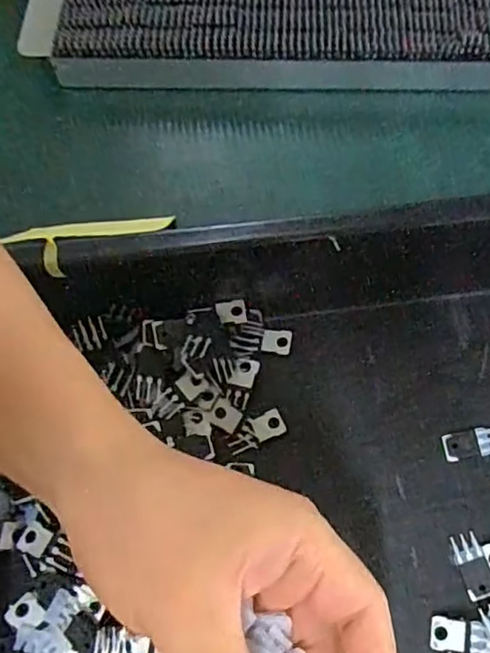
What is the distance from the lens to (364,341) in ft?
1.15

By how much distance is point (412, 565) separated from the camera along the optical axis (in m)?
0.29

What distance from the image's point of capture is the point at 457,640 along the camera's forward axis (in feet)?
0.86

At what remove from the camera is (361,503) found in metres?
0.31

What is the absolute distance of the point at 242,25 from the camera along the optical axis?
1.494ft

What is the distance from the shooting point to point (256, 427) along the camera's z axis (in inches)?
12.99

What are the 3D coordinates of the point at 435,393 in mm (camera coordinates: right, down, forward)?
(116, 43, 331)

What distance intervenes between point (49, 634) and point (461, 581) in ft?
0.68

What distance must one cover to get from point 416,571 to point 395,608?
0.02 metres

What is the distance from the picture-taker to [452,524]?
0.29 metres

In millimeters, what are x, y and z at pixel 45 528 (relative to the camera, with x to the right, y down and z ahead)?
(-100, 109, 315)

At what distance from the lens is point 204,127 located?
0.46 m

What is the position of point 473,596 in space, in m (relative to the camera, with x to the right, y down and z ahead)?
(0.120, 0.142, 0.275)

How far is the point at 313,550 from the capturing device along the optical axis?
0.20 metres
